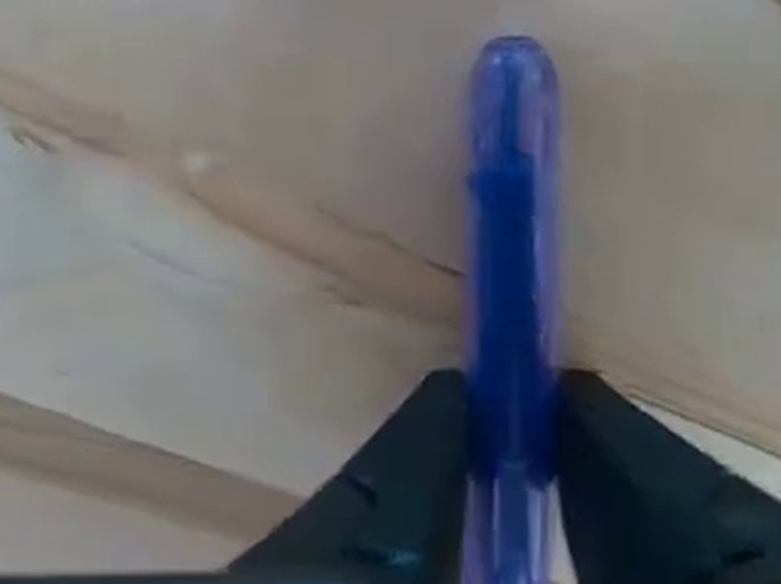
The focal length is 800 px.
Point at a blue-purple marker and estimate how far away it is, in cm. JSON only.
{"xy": [514, 104], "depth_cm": 8.3}
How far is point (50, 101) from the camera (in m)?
0.081
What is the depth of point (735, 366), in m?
0.104
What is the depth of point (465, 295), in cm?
9.5
